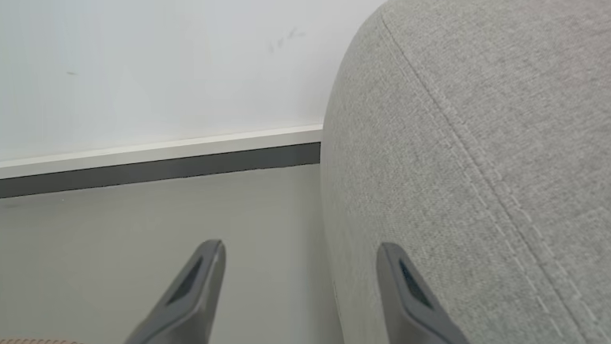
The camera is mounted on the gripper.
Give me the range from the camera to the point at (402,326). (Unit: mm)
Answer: Roughly 79 mm from the viewpoint.
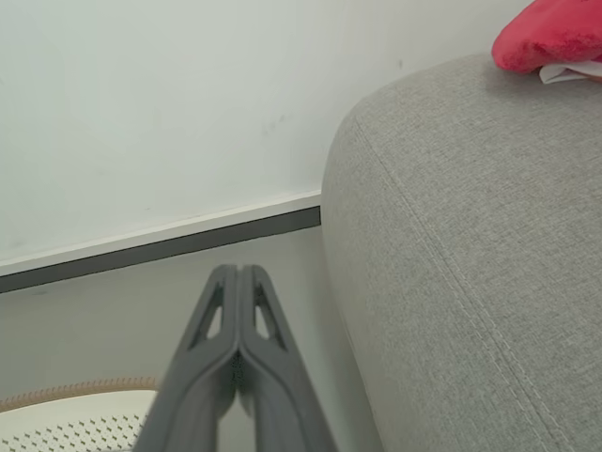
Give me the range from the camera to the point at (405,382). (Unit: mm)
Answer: Roughly 284 mm from the viewpoint.
